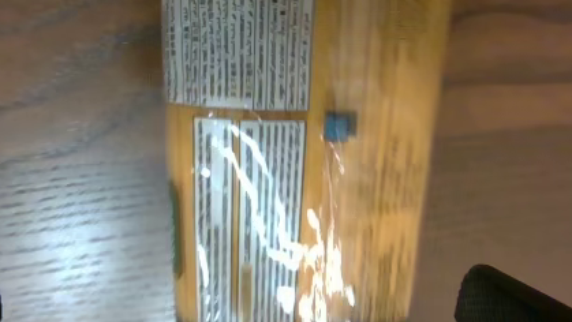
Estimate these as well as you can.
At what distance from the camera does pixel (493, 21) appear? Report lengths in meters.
0.160 meters
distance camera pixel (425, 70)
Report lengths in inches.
5.3 inches
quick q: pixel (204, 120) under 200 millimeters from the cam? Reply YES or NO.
YES
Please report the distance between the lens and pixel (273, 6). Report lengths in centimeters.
11.6 centimeters
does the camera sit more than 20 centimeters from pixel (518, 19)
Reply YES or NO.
NO
